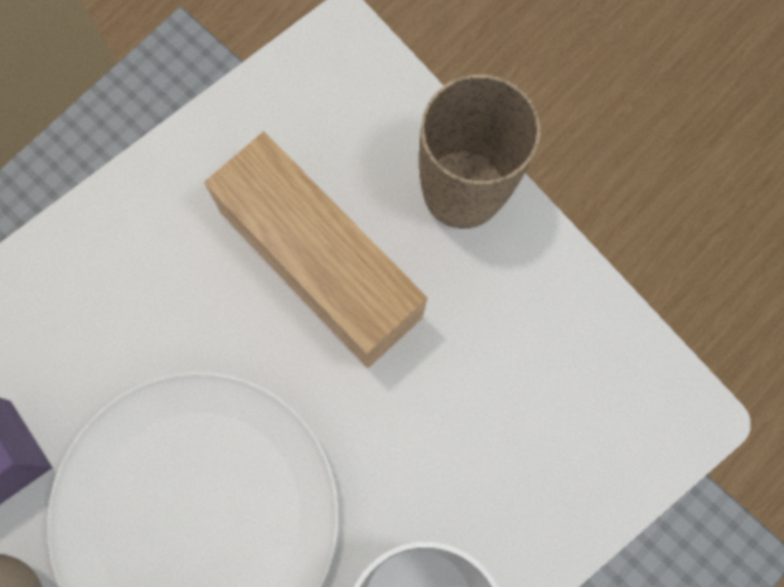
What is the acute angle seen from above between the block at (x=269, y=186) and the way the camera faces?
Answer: 47°
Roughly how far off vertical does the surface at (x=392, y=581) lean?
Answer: 90°
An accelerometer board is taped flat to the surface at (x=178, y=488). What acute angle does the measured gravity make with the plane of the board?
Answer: 90°
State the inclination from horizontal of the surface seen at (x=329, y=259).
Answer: 0°
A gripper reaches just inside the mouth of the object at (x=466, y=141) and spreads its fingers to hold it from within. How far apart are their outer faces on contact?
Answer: 2.4 in
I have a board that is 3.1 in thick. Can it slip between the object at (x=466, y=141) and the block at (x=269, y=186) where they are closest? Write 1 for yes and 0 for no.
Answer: 0
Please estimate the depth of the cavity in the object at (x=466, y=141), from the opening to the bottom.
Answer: 3.1 in
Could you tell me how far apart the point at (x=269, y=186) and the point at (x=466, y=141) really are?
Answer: 5.1 in
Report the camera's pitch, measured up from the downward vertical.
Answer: 16°
